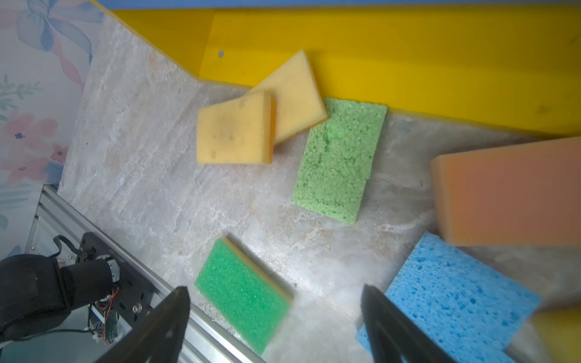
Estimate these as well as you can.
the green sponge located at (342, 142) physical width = 6.9 centimetres
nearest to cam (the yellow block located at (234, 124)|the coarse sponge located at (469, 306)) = The coarse sponge
